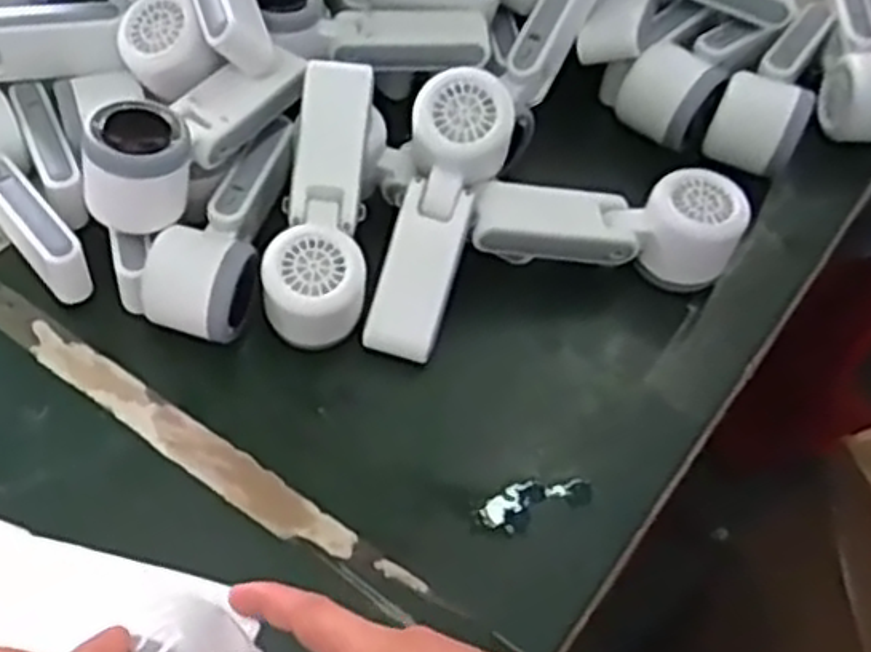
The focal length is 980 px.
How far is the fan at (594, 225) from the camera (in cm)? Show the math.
Endpoints: (472, 228), (748, 228)
Real span ~ 17.0 cm
Span in the image = 748 - 472 = 276 px
Depth = focal length * real span / span in the image = 980 * 17.0 / 276 = 60.4 cm
